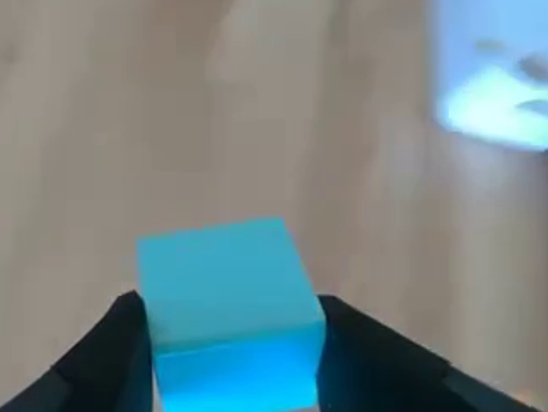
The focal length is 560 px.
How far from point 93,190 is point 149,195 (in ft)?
0.133

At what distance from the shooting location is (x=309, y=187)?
1.471 feet

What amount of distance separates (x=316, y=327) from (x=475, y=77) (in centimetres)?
42.8

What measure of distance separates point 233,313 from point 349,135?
0.400 metres

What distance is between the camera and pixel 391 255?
45.6cm

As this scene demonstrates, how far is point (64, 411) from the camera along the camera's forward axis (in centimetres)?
5.8

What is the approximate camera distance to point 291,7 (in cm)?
51.0

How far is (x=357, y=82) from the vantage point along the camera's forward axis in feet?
1.665

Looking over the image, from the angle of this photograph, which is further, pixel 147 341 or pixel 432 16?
pixel 432 16

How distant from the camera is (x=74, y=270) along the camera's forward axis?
349 mm

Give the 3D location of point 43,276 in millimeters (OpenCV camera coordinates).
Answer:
(-151, 46, 340)

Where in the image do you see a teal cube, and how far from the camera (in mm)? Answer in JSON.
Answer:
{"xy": [226, 320], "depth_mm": 94}

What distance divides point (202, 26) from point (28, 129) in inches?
6.87

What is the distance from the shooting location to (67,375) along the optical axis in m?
0.067

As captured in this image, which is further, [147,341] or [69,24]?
[69,24]

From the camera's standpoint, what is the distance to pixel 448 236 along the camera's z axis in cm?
48.6

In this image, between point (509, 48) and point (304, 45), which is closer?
point (304, 45)

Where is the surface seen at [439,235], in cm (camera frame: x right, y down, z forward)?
(13.2, 2.5, 48.2)
